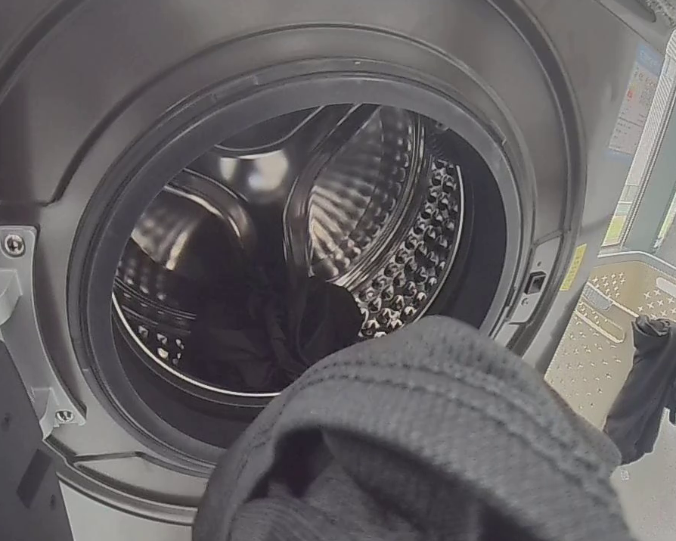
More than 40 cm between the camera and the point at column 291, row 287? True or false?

True.

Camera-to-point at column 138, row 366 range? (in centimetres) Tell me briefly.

It's 27.4 cm away.

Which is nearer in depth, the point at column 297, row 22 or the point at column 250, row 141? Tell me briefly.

Closer: the point at column 297, row 22

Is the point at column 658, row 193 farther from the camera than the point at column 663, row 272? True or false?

True.

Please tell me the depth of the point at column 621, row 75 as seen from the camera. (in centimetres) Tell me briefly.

Approximately 24.1 cm.

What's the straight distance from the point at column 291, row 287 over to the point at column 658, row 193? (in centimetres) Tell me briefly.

My estimate is 191.6 cm.

